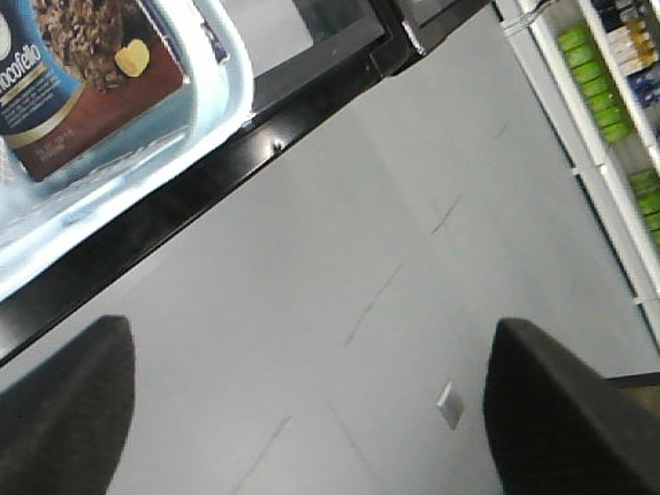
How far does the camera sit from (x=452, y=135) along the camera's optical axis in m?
2.77

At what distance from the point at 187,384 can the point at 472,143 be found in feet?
6.11

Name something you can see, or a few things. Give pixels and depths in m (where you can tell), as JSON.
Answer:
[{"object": "cookies", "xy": [54, 35], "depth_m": 0.356}, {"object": "light blue basket", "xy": [213, 30]}]

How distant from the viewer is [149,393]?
1.41m

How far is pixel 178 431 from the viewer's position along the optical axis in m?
1.44

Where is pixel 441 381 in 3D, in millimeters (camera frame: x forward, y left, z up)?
(2242, -367, -439)

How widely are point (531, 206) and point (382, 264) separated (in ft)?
4.41

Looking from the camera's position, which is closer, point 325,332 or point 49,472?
point 49,472

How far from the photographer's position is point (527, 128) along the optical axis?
3432mm

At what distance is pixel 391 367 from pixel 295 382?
426 mm

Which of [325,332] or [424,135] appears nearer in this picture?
[325,332]

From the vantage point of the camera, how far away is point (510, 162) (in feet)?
10.32

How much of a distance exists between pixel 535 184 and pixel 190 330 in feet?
7.51

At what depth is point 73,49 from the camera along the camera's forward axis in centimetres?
35.6

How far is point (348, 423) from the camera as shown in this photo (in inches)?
72.80

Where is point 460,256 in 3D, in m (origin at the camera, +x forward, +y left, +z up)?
(2.554, -0.498, -0.032)

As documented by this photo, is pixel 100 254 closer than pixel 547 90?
Yes

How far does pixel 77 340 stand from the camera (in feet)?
0.34
